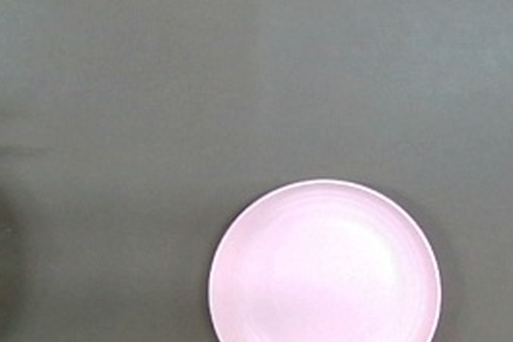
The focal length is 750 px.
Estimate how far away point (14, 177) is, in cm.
65.9
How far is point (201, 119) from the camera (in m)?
0.652
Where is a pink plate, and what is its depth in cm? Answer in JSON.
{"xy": [327, 280], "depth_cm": 65.2}
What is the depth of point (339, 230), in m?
0.649
